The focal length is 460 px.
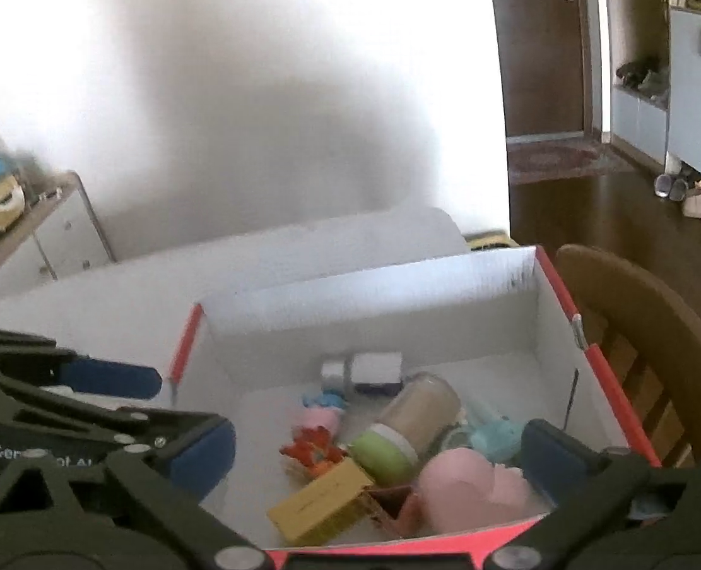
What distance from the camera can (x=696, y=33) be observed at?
4.706ft

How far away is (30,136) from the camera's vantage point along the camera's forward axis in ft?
3.73

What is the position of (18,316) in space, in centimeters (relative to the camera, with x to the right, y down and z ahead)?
(-56.6, 4.3, 65.0)

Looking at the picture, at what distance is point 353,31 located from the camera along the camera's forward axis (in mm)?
1064

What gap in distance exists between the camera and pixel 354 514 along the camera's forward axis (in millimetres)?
280

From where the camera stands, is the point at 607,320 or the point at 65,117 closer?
the point at 607,320

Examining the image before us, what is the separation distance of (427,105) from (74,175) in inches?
41.28

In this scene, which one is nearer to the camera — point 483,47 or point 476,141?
point 483,47

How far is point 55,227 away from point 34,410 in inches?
48.05

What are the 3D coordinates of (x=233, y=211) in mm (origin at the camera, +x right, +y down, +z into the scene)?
(-343, -218, 1337)

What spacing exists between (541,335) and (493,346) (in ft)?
0.14

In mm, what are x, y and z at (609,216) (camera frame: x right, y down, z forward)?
(1189, -332, 1915)

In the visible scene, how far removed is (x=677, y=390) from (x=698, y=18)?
2075mm

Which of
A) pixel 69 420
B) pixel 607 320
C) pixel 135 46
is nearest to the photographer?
pixel 69 420

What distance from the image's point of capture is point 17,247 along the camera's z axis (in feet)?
3.03

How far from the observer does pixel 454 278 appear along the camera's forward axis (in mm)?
346

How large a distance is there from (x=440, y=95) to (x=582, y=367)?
107.3cm

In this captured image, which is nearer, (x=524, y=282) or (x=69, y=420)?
(x=69, y=420)

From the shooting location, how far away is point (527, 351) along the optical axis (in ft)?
1.25

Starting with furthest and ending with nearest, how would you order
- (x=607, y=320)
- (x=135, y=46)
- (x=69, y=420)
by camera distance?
(x=135, y=46) > (x=607, y=320) > (x=69, y=420)

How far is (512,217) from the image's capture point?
6.685 ft

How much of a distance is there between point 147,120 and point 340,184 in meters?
0.58

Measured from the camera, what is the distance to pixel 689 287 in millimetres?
1424
